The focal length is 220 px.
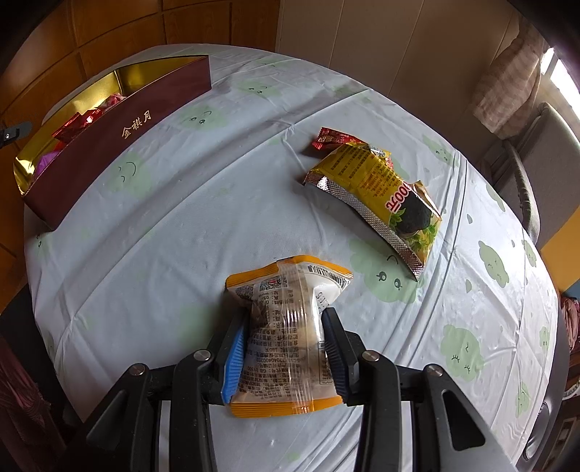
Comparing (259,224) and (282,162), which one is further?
(282,162)

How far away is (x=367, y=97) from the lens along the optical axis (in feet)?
0.850

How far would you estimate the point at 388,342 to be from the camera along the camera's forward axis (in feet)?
0.416

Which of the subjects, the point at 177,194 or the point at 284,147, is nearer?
the point at 177,194

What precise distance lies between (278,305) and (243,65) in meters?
0.397

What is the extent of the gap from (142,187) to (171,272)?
0.087 meters

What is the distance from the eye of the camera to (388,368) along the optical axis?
0.068 metres

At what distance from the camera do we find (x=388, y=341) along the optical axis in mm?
127

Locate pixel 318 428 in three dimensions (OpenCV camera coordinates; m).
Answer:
(0.019, 0.101, 0.099)

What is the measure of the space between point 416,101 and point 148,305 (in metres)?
1.300

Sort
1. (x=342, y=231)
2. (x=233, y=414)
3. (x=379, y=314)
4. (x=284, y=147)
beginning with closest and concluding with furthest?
(x=233, y=414) → (x=379, y=314) → (x=342, y=231) → (x=284, y=147)

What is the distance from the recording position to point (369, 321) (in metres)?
0.132

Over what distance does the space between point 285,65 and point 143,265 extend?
1.273ft

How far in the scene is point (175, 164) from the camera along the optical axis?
0.167 m

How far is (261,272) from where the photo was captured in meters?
0.124

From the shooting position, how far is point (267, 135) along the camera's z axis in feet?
0.623

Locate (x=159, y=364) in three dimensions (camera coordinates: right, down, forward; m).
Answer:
(-0.073, 0.065, 0.103)

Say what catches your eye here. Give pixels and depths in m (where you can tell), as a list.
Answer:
- maroon outer wall (120,145): 0.161 m
- yellow snack bag (377,192): 0.141 m
- small red packet (332,138): 0.181 m
- chair (526,174)
- table (181,218): 0.143 m
